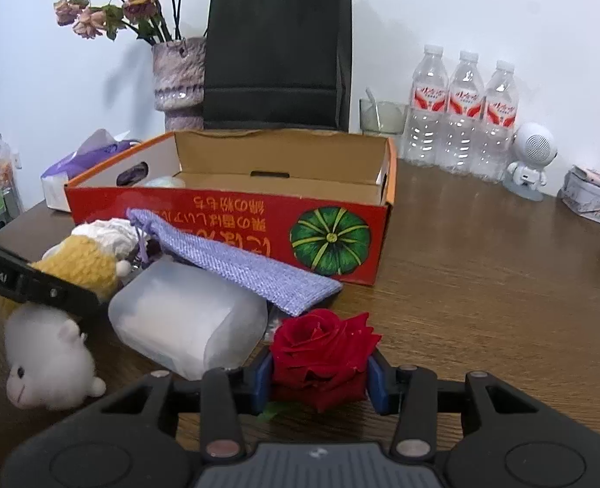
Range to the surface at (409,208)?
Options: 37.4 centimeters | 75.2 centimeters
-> 37.4 centimeters
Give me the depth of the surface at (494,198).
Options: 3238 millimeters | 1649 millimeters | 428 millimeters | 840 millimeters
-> 428 millimeters
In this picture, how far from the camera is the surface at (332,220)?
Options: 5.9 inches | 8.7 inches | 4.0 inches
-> 8.7 inches
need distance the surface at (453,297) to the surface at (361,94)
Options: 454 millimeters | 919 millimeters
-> 454 millimeters
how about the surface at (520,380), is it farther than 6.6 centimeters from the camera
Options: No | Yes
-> Yes
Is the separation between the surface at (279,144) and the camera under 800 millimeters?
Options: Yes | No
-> Yes
